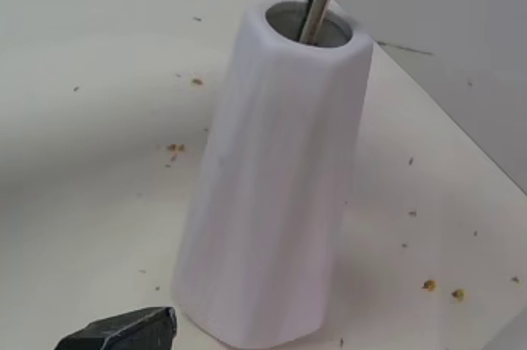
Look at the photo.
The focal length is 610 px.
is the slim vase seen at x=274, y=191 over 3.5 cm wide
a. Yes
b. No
a
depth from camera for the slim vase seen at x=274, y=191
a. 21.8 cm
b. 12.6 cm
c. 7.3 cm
a
